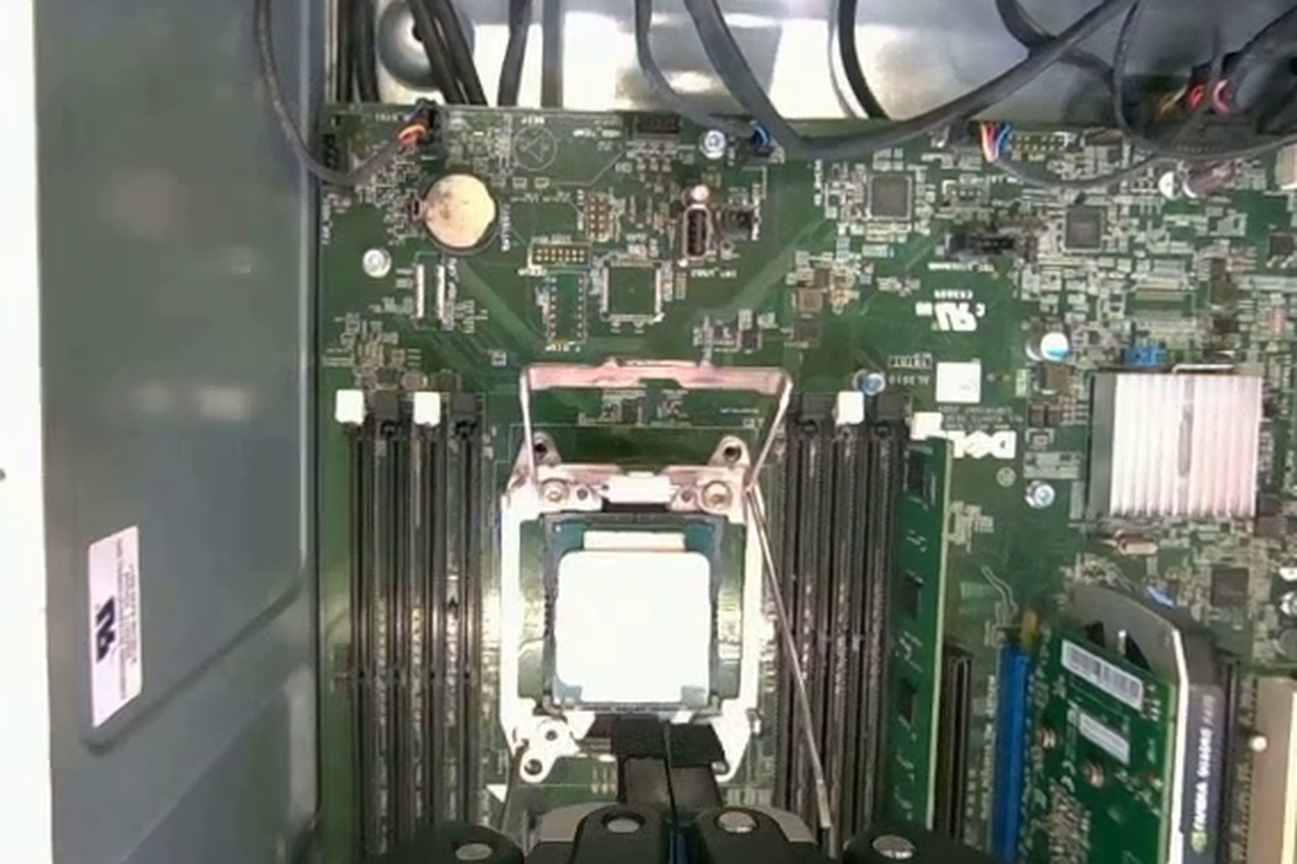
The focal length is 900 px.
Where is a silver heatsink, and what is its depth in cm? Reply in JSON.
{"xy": [1175, 436], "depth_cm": 26.0}
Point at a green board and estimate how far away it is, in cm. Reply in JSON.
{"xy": [917, 267], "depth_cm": 26.4}
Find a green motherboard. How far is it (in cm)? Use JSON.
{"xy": [983, 333], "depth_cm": 26.6}
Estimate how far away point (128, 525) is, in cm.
15.4
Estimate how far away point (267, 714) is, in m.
0.233
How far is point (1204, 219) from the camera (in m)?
0.267
